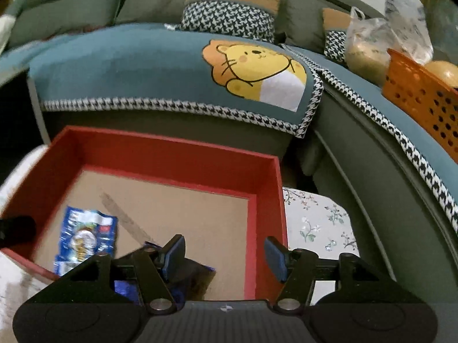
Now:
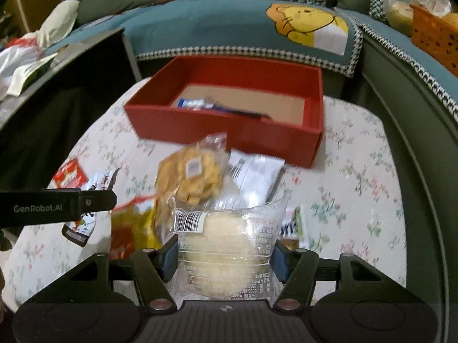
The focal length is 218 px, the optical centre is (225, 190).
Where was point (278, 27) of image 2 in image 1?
[215, 74]
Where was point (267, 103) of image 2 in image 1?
[195, 210]
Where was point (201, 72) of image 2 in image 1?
[101, 152]
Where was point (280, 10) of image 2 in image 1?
[221, 50]
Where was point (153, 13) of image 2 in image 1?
[68, 46]
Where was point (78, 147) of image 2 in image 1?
out of view
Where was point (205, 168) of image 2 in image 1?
out of view
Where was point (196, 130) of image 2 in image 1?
hidden
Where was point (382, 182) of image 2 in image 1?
hidden
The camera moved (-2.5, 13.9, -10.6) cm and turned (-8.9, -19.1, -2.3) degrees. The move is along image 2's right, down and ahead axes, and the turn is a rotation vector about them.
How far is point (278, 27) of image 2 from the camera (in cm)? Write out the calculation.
In image 1: (215, 74)
Lens distortion: too large to triangulate
Depth ≈ 43.7 cm
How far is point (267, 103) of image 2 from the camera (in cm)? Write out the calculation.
In image 1: (195, 210)
Lens distortion: too large to triangulate
Depth ≈ 36.1 cm
